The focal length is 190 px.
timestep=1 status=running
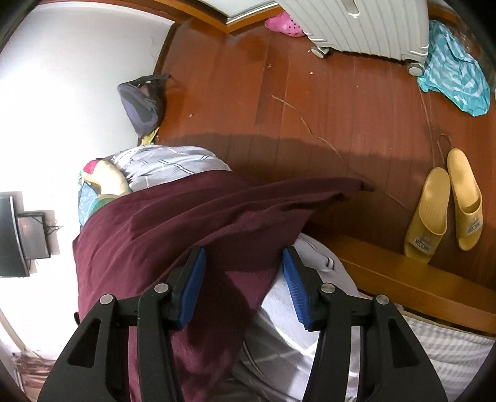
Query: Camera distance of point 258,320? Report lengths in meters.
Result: Roughly 0.101m
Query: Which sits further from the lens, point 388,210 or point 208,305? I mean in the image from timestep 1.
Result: Point 388,210
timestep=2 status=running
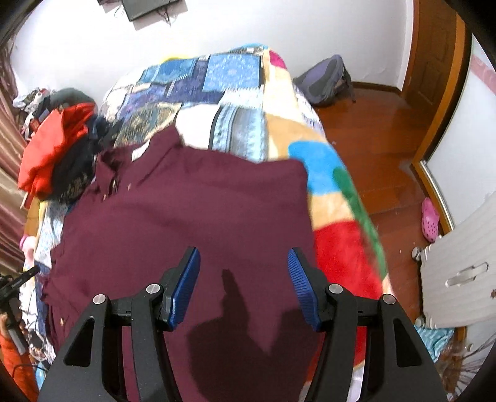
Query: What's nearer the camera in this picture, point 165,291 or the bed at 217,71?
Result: Point 165,291
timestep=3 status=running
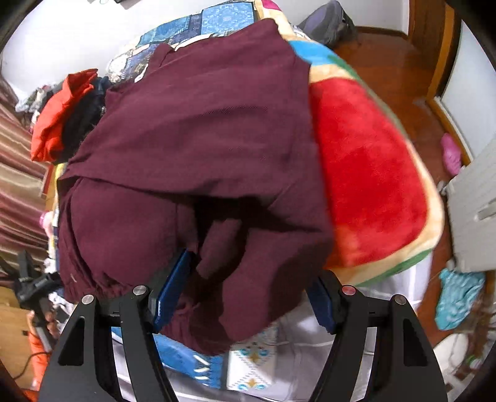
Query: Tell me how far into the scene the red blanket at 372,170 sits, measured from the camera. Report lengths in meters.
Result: Roughly 0.093m
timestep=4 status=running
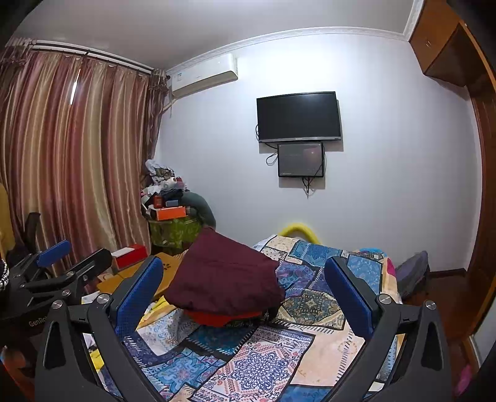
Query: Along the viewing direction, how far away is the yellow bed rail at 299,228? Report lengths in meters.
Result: Roughly 1.629m
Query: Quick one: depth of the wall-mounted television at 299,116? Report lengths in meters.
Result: Roughly 1.433m
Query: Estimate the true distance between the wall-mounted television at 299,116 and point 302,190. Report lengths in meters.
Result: Roughly 0.645m
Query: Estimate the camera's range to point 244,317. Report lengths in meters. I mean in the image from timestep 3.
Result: Roughly 0.090m
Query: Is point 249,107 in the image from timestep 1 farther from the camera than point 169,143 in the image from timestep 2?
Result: Yes
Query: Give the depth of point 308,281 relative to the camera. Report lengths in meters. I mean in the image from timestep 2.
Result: Roughly 0.079m
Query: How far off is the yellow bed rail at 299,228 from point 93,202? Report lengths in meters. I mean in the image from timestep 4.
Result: Roughly 1.860m
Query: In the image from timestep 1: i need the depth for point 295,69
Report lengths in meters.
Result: Roughly 0.538m
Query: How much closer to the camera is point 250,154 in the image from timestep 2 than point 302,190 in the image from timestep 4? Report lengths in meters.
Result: 1.330m
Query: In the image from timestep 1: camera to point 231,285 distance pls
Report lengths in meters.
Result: Roughly 0.108m
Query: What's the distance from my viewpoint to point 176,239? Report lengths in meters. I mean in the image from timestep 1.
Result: Roughly 0.120m
